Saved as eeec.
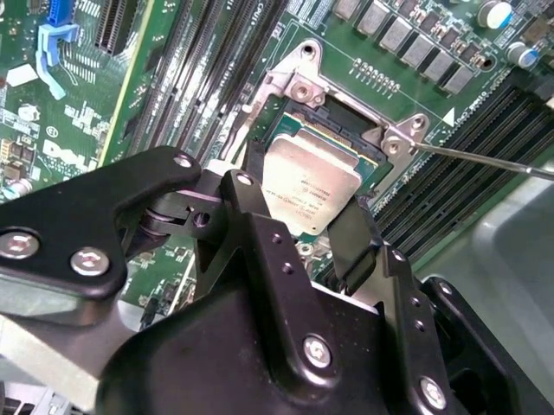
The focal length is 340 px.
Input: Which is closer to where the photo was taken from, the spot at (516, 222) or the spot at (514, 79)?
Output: spot at (514, 79)
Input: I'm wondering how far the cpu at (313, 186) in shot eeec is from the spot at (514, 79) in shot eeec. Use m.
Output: 0.087
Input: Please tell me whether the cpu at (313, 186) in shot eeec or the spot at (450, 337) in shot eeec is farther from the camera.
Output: cpu at (313, 186) in shot eeec
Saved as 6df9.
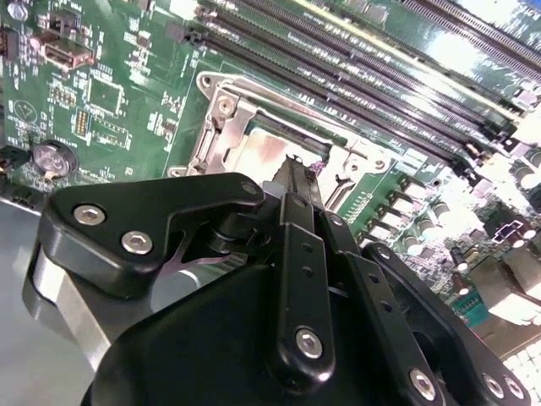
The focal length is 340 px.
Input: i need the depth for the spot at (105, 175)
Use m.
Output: 0.193
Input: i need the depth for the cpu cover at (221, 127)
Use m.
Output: 0.166
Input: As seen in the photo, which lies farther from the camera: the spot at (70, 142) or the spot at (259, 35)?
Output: spot at (70, 142)
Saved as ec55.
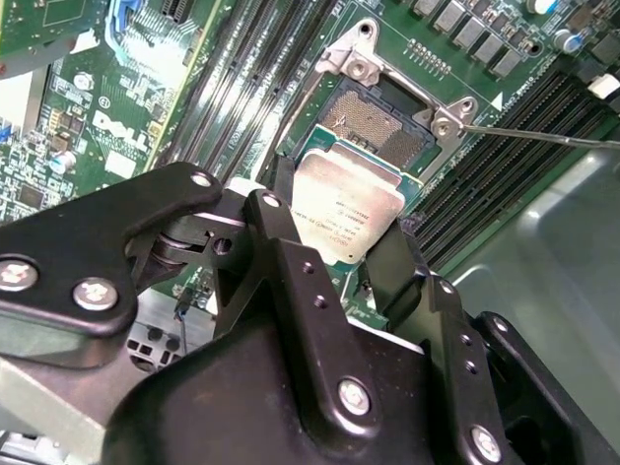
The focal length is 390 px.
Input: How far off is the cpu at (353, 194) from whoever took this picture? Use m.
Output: 0.142
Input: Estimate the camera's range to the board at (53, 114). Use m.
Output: 0.178
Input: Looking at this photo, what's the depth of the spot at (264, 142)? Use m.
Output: 0.183
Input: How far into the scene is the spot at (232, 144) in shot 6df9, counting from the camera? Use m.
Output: 0.166
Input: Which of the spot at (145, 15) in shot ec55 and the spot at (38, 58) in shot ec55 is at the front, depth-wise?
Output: spot at (38, 58) in shot ec55
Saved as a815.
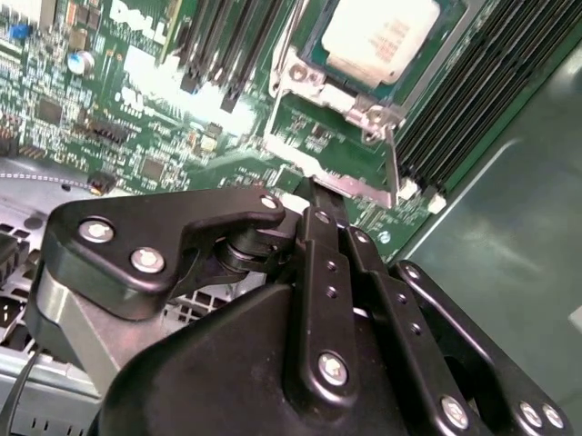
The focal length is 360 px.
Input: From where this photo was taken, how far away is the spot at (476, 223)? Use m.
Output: 0.191
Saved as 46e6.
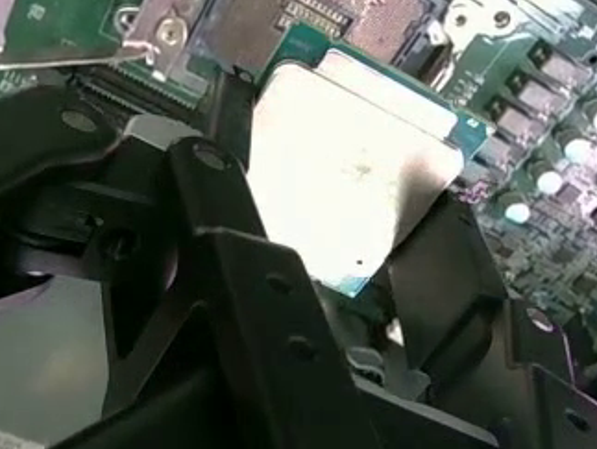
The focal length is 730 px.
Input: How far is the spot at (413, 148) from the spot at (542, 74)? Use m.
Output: 0.096
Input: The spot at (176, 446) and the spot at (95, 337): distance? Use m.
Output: 0.150
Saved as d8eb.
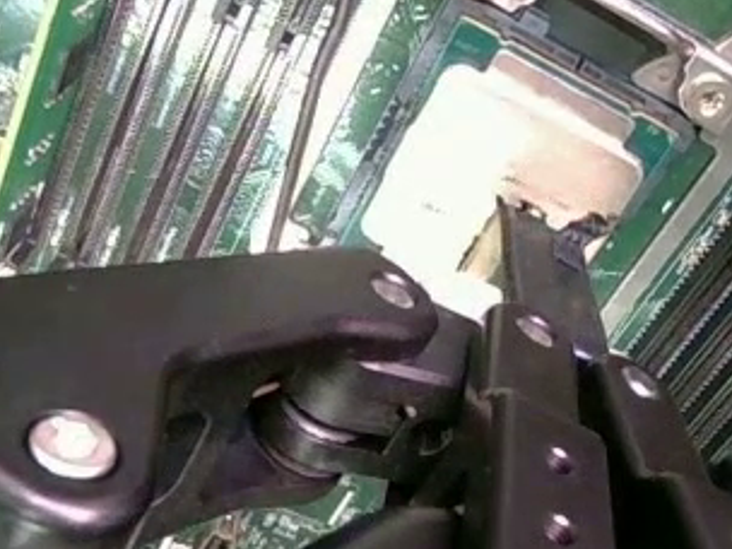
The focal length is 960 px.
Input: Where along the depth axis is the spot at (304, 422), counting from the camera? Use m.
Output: 0.109
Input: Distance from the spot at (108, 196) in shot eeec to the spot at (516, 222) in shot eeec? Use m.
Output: 0.175
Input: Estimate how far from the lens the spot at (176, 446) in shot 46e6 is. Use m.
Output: 0.069
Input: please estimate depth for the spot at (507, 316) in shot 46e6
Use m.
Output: 0.119
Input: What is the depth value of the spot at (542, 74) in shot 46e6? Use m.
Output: 0.219
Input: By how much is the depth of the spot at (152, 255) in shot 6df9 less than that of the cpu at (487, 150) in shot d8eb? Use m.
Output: 0.101
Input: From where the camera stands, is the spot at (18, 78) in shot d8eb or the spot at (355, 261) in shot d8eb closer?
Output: spot at (355, 261) in shot d8eb
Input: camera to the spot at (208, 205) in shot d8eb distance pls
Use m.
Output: 0.190
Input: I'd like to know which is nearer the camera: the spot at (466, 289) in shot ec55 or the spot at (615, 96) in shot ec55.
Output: spot at (615, 96) in shot ec55
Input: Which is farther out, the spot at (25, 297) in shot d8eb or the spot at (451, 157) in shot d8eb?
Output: spot at (451, 157) in shot d8eb
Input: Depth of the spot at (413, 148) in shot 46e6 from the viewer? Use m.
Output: 0.143
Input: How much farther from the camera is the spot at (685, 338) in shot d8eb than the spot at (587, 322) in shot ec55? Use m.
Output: 0.044
